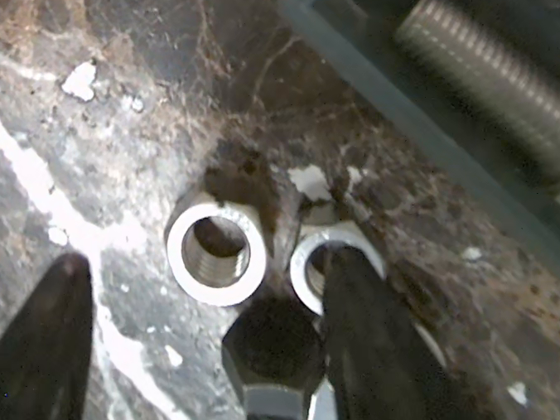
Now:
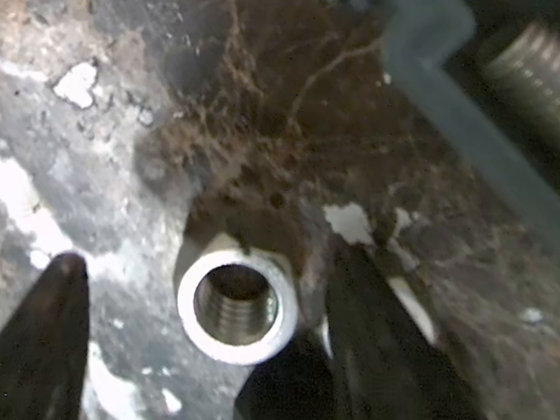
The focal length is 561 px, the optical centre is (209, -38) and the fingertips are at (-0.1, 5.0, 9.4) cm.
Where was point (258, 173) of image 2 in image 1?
[232, 145]
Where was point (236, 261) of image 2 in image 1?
[213, 213]
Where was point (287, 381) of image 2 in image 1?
[266, 322]
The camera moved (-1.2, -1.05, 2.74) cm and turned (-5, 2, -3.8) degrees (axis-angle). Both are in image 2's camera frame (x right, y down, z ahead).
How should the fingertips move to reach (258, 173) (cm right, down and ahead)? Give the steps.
In image 1: (232, 145)
Lens distortion: small
Without the rotation = (232, 145) rotated by (5, -2, 3.8) degrees = (202, 93)
Shift in y = 93 - 173 = -80 px
Pixels from centre = 93 - (-38) = 131 px
Depth = (focal length * move down - pixels from centre * move ahead) / shift = (561 * (-1.05) - 131 * 2.74) / (-80) = (-589.05 - 358.94) / (-80) = -947.99 / (-80) = 11.8 cm
Right of the camera ~ 1.0 cm
Down from the camera ~ 4.2 cm
Offset = (right, down, depth) - fingertips = (1.0, 4.2, 11.8) - (-0.1, 5.0, 9.4) = (1.1, -0.8, 2.4) cm
If I closed now, would that point be between the fingertips? no
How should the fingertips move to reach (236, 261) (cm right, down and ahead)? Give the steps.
In image 1: (213, 213)
Lens distortion: small
Without the rotation = (213, 213) rotated by (5, -2, 3.8) degrees = (179, 156)
Shift in y = 156 - 261 = -105 px
Pixels from centre = 156 - (-38) = 194 px
Depth = (focal length * move down - pixels from centre * move ahead) / shift = (561 * (-1.05) - 194 * 2.74) / (-105) = (-589.05 - 531.56) / (-105) = -1120.61 / (-105) = 10.7 cm
Right of the camera ~ 0.5 cm
Down from the camera ~ 5.3 cm
Offset = (right, down, depth) - fingertips = (0.5, 5.3, 10.7) - (-0.1, 5.0, 9.4) = (0.6, 0.3, 1.3) cm
If I closed now, would that point be between the fingertips? maybe
